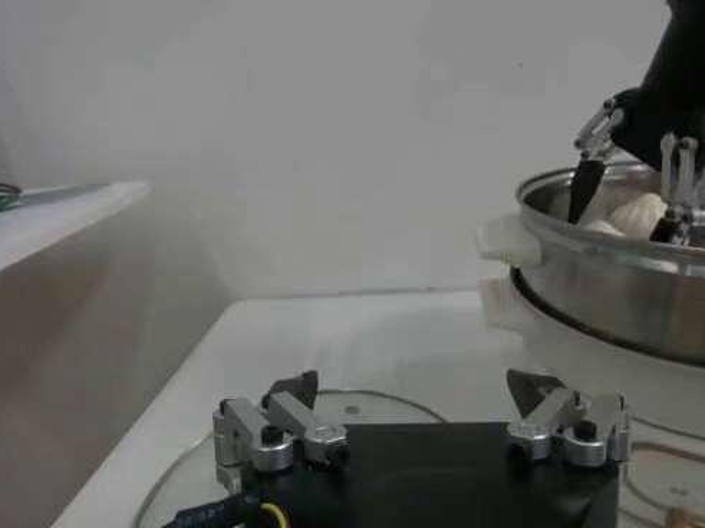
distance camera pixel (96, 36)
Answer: About 25.9in from the camera.
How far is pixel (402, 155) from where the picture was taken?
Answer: Close to 26.4in.
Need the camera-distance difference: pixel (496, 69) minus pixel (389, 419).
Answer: 6.0in farther.
